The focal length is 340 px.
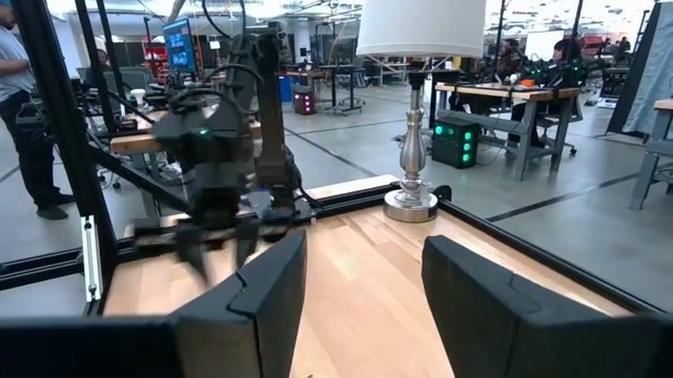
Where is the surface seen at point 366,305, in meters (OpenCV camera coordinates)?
(0.049, 0.186, 0.533)

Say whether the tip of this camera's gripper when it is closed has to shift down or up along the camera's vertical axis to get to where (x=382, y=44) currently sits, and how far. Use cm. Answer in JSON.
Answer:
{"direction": "up", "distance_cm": 29.1}

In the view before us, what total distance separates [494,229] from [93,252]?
76.5cm

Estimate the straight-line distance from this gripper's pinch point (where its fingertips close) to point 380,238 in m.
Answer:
0.624

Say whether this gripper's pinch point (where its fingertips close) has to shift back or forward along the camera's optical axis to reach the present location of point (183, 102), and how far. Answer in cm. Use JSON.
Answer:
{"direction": "forward", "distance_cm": 33.2}

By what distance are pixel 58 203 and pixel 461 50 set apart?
3.494m

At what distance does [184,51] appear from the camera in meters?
2.973

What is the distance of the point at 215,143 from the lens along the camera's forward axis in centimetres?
43.0

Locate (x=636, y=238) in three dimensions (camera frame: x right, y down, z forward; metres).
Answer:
(2.028, 0.354, 2.275)

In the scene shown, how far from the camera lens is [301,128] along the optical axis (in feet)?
18.152

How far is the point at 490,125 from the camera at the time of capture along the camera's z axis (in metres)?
3.507

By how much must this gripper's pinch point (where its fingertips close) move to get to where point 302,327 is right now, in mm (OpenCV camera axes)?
(-57, 185, 383)

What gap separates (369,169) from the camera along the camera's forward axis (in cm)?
361.7

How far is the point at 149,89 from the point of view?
2506 mm

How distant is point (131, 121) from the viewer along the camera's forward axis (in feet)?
6.212

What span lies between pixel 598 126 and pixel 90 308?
625.2cm

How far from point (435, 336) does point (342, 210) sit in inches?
16.60

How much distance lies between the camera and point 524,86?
132.18 inches

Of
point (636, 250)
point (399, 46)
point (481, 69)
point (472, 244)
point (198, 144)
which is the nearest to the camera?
point (198, 144)

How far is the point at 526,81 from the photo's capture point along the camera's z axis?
11.159 ft

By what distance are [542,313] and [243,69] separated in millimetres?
562

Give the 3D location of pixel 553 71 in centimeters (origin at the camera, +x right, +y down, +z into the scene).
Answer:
(213.4, -111.6, 330.3)

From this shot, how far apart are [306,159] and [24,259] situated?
11.304ft

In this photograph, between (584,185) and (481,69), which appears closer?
(584,185)

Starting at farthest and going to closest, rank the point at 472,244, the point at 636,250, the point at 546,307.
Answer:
1. the point at 636,250
2. the point at 472,244
3. the point at 546,307

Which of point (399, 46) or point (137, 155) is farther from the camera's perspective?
point (137, 155)

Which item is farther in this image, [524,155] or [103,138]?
[524,155]
